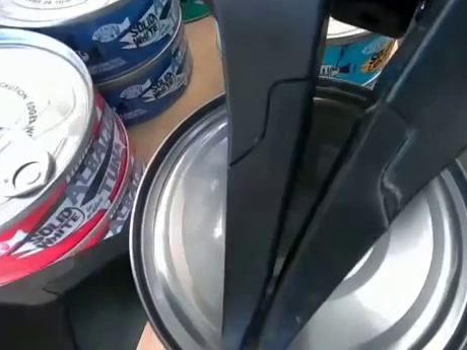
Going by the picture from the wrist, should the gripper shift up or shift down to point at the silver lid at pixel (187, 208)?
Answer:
Up.
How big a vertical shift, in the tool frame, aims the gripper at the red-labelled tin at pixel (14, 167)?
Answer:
Up: 2.2 cm.
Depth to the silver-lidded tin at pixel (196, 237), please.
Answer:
7.7 cm.
